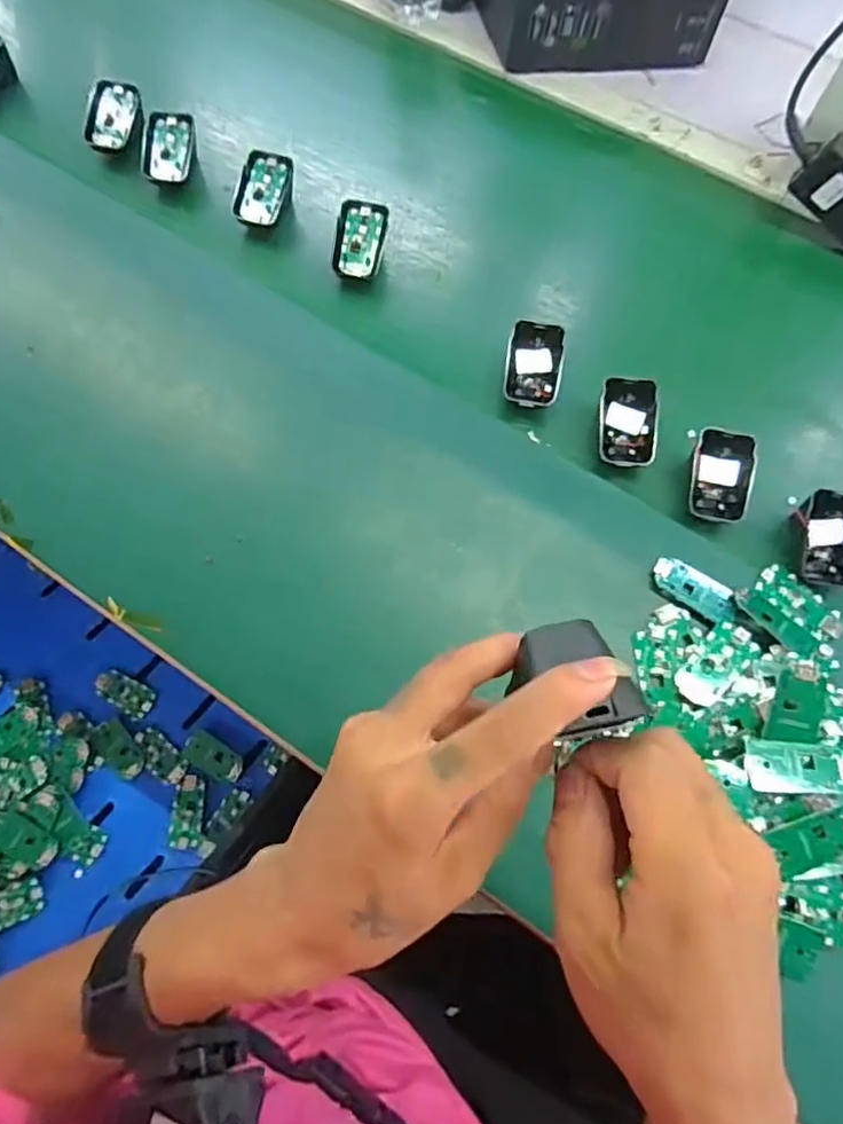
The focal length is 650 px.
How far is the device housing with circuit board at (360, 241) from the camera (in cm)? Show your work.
Endpoints: (366, 201), (352, 281)
Physical span ≈ 7.2 cm
Span in the image = sqrt((366 - 352)^2 + (281 - 201)^2) = 81 px
Depth = focal length * physical span / span in the image = 650 * 7.2 / 81 = 57.8 cm
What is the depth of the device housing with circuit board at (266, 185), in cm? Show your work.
Endpoints: (275, 153), (254, 228)
Physical span ≈ 7.2 cm
Span in the image = sqrt((275 - 254)^2 + (228 - 153)^2) = 78 px
Depth = focal length * physical span / span in the image = 650 * 7.2 / 78 = 60.0 cm
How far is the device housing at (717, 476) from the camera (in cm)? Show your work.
Endpoints: (721, 430), (721, 523)
Physical span ≈ 7.2 cm
Span in the image = 523 - 430 = 93 px
Depth = focal length * physical span / span in the image = 650 * 7.2 / 93 = 50.3 cm
